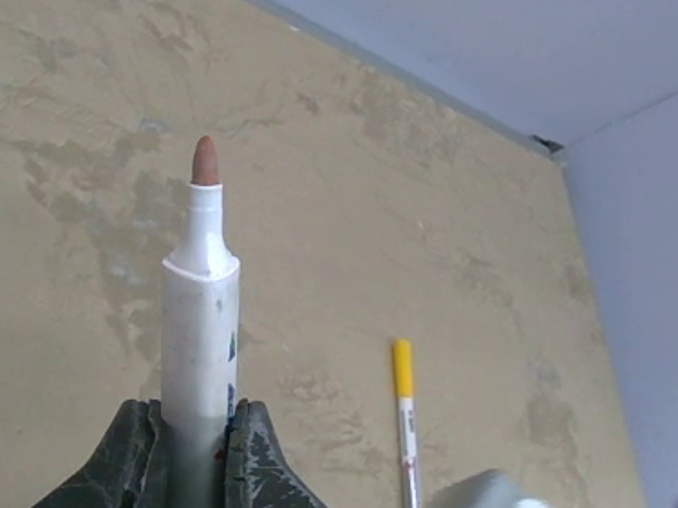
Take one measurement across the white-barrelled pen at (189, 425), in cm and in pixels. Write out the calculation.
Actual size ~ 1.0 cm
Endpoints: (167, 425), (226, 426)
Size in pixels = sqrt((226 - 167)**2 + (426 - 425)**2) = 59 px
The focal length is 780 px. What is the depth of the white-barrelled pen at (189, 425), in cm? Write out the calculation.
Distance = focal length * actual size / size in pixels = 780 * 1.0 / 59 = 13.2 cm
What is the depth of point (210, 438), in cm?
12.8
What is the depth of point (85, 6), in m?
0.473
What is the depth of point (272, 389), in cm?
46.8
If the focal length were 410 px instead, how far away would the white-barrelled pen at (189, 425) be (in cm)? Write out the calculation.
Distance = focal length * actual size / size in pixels = 410 * 1.0 / 59 = 6.9 cm
